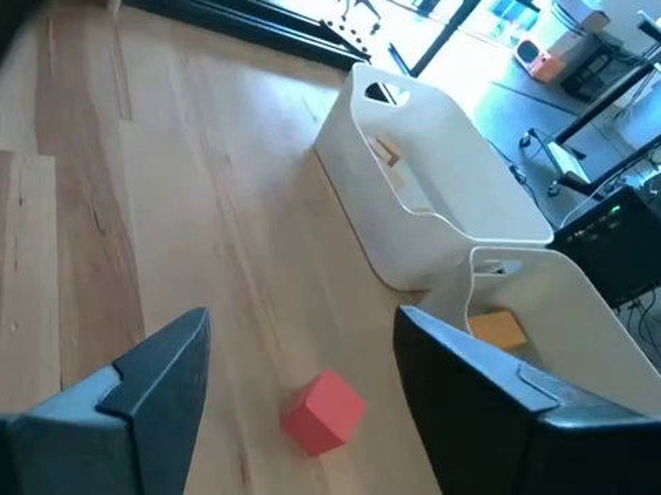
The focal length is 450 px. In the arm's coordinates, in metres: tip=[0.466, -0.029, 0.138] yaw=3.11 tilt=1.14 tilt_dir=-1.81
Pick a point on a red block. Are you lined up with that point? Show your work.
Red block: pixel (325, 413)
Where the gripper would land, going straight down: (160, 476)
Error right in the image ≈ 0.076 m
Error up in the image ≈ 0.033 m
Image right, in the arm's axes = (cos(yaw), sin(yaw)) = (cos(3.11), sin(3.11)) = (-1.000, 0.032)
Image up, in the arm's axes = (-sin(yaw), cos(yaw)) = (-0.032, -1.000)
Move = error right · image right + error up · image up = 0.076 · (-1.000, 0.032) + 0.033 · (-0.032, -1.000) = (-0.077, -0.031) m
Target = tip + move = (0.466, -0.029) + (-0.077, -0.031) = (0.389, -0.060) m
Length of the move = √((-0.077)² + (-0.031)²) = 0.083 m
Lined up (within 0.02 m)? 0.083 ≥ 0.02, so no
